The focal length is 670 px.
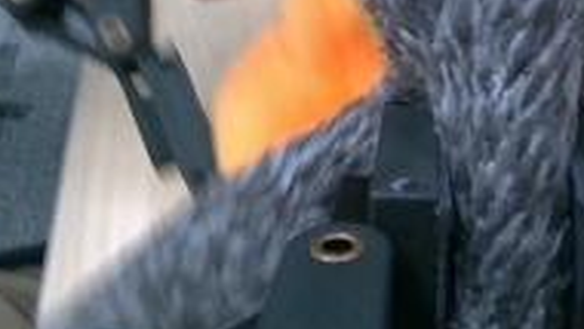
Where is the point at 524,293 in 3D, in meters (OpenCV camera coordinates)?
(0.027, 0.015, 0.077)

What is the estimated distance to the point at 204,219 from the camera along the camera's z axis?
0.325 feet

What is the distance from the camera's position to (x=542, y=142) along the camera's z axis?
0.08 metres

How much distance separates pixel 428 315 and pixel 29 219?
122.7cm

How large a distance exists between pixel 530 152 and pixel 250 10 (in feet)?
1.00

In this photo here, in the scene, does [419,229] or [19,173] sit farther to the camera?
[19,173]

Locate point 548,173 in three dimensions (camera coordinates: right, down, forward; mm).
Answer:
(31, 1, 78)

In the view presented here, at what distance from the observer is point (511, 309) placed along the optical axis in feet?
0.25

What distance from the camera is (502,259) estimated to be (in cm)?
7.8

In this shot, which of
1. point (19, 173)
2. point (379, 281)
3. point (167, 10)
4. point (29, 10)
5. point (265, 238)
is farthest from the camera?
point (19, 173)

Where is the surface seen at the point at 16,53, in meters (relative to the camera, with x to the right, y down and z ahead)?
(-0.572, -0.241, 1.530)

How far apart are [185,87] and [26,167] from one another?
4.057 ft

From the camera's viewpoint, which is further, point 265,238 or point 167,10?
point 167,10

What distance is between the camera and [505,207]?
3.08 inches

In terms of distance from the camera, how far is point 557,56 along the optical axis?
0.08 meters

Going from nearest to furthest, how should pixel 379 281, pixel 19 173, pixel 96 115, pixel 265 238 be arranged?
pixel 379 281 < pixel 265 238 < pixel 96 115 < pixel 19 173

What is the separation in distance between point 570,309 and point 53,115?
54.88 inches

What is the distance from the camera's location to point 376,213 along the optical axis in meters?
0.07

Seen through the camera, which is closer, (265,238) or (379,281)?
(379,281)

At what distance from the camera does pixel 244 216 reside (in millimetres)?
97

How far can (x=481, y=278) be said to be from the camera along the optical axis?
0.08 m
